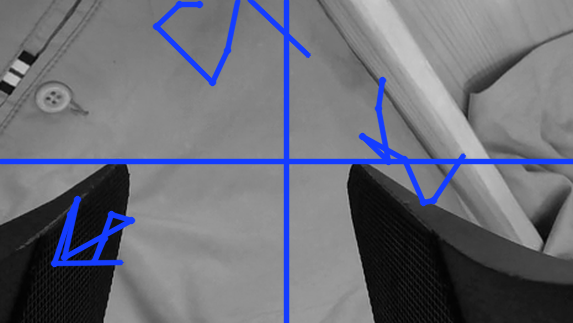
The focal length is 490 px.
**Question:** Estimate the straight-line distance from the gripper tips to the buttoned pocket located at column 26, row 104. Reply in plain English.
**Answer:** The distance separating the buttoned pocket located at column 26, row 104 from the fingertips is 4.4 in.

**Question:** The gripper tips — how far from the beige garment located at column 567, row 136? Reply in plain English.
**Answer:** The straight-line distance between the gripper tips and the beige garment located at column 567, row 136 is 12.7 in.

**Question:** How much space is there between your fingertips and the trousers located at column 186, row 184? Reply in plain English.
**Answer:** The gap from the gripper tips to the trousers located at column 186, row 184 is around 4.4 in.

